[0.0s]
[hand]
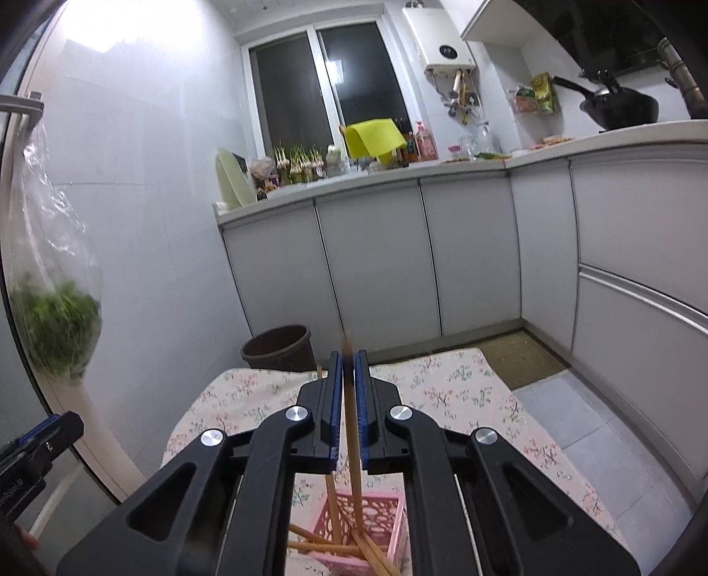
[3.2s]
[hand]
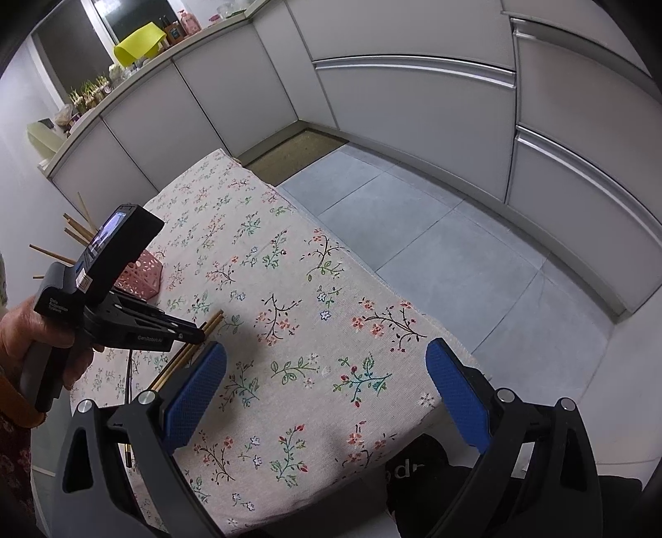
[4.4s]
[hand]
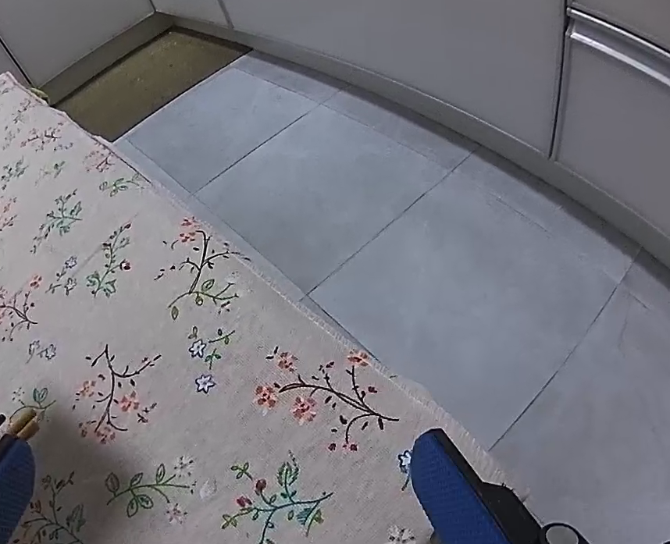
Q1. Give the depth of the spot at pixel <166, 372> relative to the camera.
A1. 21 centimeters.

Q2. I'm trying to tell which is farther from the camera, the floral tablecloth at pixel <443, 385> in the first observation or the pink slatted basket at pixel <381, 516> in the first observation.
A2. The floral tablecloth.

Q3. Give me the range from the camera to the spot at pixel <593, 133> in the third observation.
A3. 49 centimeters.

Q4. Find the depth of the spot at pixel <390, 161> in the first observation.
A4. 127 centimeters.

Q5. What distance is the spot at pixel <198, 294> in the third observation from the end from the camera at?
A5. 79 centimeters.

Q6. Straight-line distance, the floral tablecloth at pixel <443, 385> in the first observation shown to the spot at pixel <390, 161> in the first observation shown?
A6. 117 centimeters.

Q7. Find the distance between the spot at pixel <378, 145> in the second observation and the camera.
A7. 82 centimeters.

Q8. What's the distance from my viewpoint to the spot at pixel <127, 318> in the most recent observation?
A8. 24 centimeters.

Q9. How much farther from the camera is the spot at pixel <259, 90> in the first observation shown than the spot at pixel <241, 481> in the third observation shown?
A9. 123 centimeters.

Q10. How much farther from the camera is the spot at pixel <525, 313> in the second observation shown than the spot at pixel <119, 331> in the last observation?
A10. 19 centimeters.

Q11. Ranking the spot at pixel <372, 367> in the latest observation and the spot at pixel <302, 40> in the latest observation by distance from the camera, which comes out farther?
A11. The spot at pixel <302, 40> in the latest observation.

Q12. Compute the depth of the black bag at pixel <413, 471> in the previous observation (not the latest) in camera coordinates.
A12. 31 centimeters.

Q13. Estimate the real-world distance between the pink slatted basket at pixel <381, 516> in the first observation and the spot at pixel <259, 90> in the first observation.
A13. 211 centimeters.

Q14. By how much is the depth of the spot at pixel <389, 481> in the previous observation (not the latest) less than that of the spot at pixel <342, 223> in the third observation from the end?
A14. 67 centimeters.

